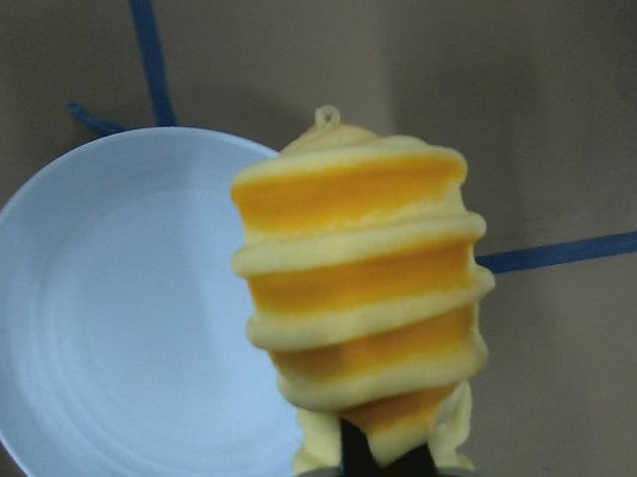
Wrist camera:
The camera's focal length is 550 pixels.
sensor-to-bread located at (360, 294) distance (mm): 123
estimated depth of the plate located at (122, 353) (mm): 279
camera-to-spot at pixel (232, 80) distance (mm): 256
